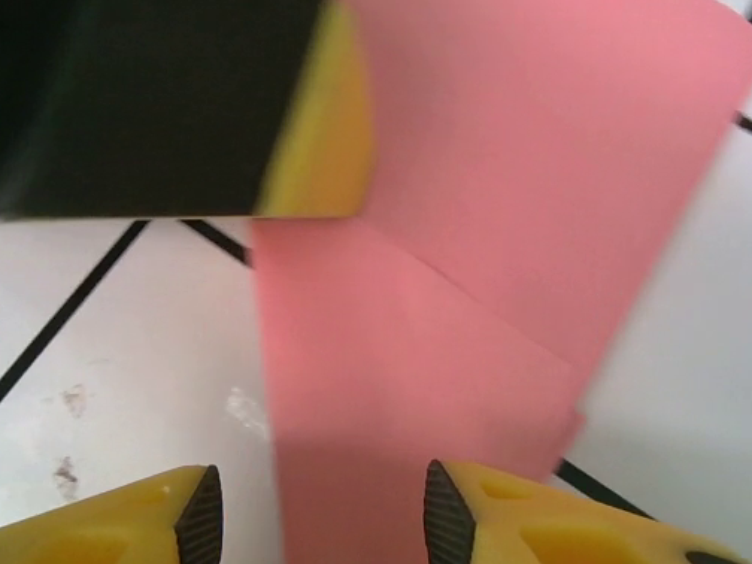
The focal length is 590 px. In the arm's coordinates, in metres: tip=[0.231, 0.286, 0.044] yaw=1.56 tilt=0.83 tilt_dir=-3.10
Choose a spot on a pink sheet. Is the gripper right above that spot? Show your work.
Pink sheet: pixel (558, 85)
Where the gripper would land: (333, 496)
Offset right in the picture ≈ 0.063 m
Offset up in the picture ≈ 0.099 m
Picture right, in the arm's axes = (cos(yaw), sin(yaw)) = (cos(1.56), sin(1.56)) = (0.011, 1.000)
Picture up, in the arm's axes = (-sin(yaw), cos(yaw)) = (-1.000, 0.011)
Move = offset right × picture right + offset up × picture up = 0.063 × (0.011, 1.000) + 0.099 × (-1.000, 0.011) = (-0.098, 0.064) m
New position = tip + move = (0.231, 0.286) + (-0.098, 0.064) = (0.133, 0.350) m
Length of the move = √((-0.098)² + 0.064²) = 0.117 m
Lined up (within 0.02 m)? 0.117 ≥ 0.02, so no
